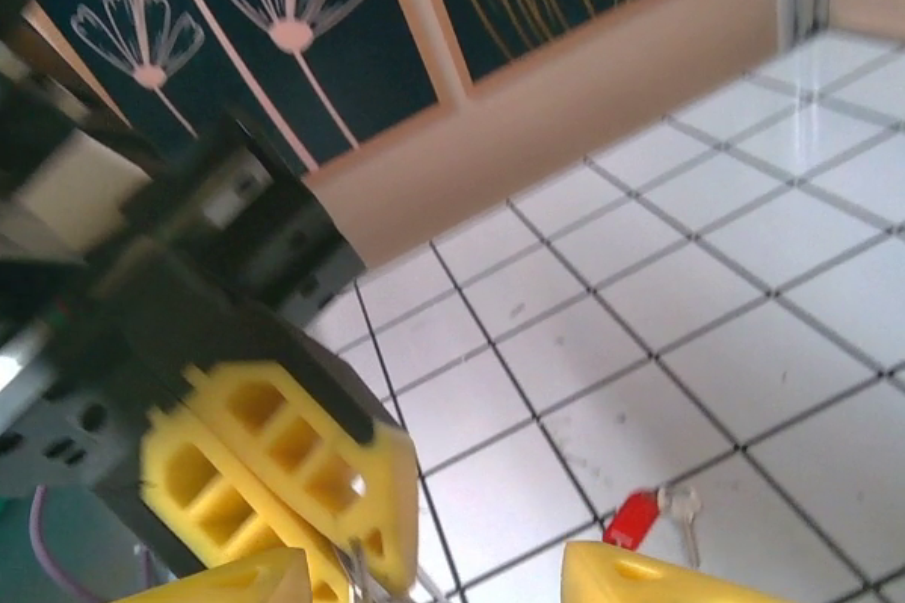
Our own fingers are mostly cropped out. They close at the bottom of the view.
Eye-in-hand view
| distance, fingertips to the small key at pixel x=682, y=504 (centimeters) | 32 |
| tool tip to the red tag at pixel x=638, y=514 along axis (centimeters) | 22 |
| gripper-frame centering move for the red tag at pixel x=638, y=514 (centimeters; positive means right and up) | 13, -18 |
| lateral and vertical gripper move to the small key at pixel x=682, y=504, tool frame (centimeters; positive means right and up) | 16, -17 |
